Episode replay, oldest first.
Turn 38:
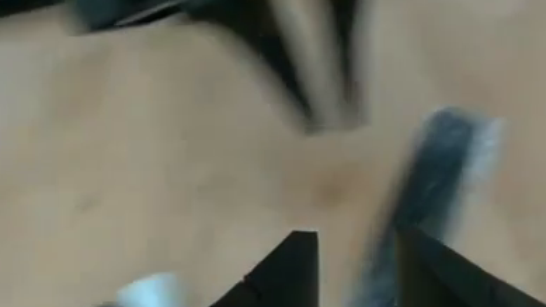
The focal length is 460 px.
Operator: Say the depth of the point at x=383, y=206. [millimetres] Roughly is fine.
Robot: 205 millimeters
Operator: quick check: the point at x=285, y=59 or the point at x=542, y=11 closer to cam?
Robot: the point at x=285, y=59
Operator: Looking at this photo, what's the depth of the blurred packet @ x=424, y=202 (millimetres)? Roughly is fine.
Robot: 202 millimeters
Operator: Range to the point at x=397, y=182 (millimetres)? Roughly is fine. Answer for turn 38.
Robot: 211 millimeters
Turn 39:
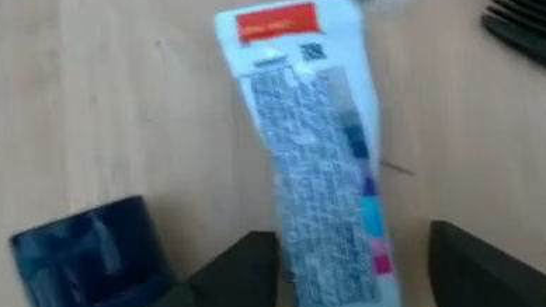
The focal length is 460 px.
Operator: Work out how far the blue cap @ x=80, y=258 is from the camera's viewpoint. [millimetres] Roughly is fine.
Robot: 89 millimeters
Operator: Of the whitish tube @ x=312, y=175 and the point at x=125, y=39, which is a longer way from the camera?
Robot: the point at x=125, y=39
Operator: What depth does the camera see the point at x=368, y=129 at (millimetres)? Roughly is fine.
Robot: 97 millimeters
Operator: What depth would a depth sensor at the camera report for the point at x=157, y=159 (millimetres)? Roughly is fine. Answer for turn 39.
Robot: 116 millimeters
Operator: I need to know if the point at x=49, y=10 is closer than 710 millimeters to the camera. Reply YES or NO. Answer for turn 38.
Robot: YES
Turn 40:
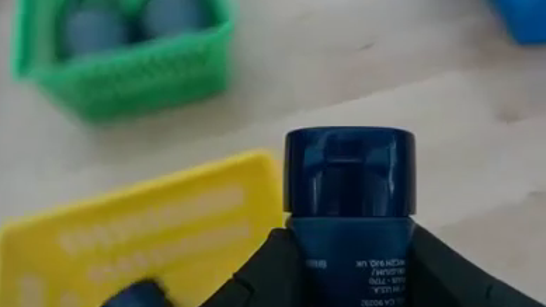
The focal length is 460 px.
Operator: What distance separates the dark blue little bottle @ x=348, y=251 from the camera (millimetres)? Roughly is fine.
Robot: 83 millimeters
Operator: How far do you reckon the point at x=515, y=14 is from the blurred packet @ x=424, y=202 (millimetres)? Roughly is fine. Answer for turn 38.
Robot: 141 millimeters
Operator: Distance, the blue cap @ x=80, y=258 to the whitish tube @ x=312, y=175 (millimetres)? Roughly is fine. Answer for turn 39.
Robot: 47 millimeters
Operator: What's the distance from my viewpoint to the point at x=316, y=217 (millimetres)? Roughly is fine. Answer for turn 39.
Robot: 88 millimeters
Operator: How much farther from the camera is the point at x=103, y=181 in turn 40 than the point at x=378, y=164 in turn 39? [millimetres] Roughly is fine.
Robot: 162 millimeters
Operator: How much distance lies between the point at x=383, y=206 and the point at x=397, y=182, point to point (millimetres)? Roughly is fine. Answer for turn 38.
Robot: 15 millimeters
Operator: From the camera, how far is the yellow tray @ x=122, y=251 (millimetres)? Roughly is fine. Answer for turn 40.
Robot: 211 millimeters
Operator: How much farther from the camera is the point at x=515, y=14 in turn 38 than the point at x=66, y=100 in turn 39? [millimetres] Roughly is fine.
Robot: 137 millimeters
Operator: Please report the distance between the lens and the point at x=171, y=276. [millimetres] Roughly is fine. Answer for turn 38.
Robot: 207 millimeters
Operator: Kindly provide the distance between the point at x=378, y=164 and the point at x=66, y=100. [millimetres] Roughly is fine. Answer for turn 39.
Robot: 81 millimeters
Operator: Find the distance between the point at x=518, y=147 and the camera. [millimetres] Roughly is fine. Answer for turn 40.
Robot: 238 millimeters
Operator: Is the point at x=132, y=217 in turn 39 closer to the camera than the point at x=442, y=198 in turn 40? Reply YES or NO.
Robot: YES
